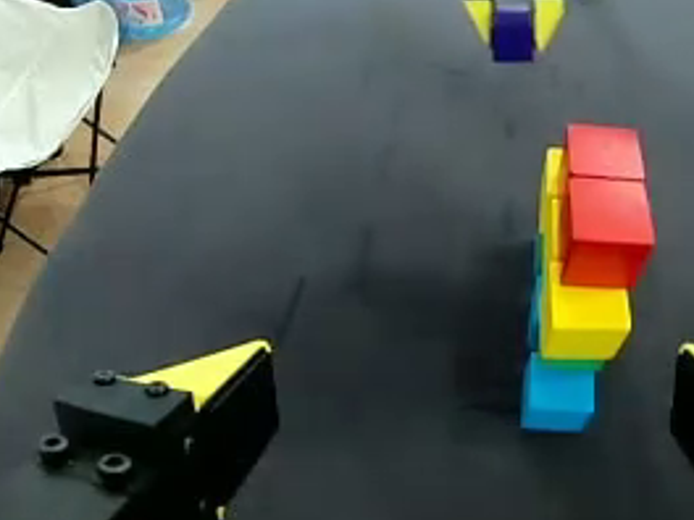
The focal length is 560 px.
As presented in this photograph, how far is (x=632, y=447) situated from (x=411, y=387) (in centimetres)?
11.7

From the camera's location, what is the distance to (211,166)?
39.2 centimetres

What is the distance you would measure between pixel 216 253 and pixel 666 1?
0.515 metres

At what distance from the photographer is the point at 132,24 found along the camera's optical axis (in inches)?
74.11

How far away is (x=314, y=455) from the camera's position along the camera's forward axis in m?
0.266

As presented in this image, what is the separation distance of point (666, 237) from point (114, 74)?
78.19 inches

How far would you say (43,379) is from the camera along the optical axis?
30.3 centimetres

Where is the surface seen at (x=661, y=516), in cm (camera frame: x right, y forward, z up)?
(14.0, 21.7, -13.3)

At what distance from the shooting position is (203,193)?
0.378 m

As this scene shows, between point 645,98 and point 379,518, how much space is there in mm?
369

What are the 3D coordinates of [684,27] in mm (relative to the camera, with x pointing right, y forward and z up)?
(333, 441, 226)

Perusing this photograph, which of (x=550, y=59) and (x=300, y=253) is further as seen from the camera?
(x=550, y=59)

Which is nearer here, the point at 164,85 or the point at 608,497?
the point at 608,497

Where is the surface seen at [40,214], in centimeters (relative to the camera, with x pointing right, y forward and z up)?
(-91.0, 145.3, 8.6)

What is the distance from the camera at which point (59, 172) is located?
144.0cm

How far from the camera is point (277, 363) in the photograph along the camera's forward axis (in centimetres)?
29.9

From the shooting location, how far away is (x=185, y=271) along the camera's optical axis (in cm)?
34.1

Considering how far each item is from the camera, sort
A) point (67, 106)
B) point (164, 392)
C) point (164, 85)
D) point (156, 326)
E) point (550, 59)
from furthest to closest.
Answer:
1. point (67, 106)
2. point (164, 85)
3. point (550, 59)
4. point (156, 326)
5. point (164, 392)

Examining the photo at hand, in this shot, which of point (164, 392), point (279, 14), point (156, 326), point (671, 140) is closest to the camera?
point (164, 392)

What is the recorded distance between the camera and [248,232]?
35.3cm

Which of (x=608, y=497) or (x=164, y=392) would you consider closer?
(x=164, y=392)

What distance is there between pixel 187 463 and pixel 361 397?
0.209 meters
